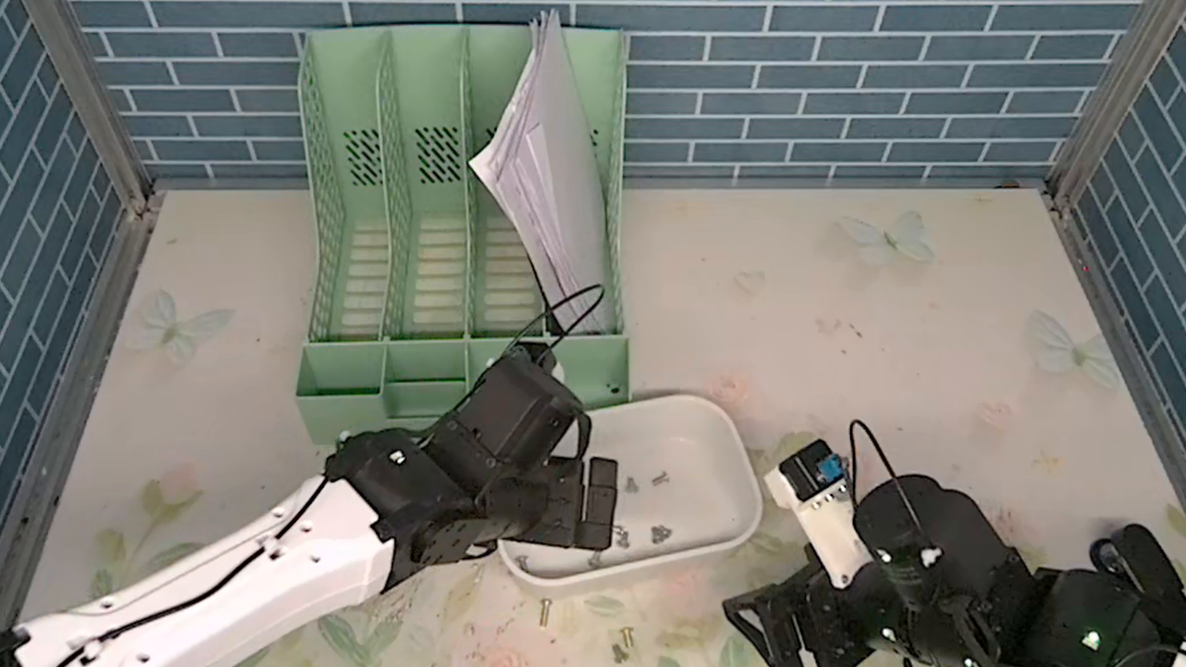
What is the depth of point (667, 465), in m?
0.973
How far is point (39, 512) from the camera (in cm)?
97.7
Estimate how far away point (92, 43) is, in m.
1.104
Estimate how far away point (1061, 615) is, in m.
0.541
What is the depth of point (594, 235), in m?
1.109
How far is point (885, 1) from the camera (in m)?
1.067
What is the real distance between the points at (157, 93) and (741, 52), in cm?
68.5
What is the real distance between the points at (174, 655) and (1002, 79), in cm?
106.7
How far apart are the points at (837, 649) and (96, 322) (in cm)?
91.0
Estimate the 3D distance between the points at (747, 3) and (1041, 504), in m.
0.599
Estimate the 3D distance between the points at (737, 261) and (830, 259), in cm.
11.3
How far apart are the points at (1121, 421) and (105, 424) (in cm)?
106.3
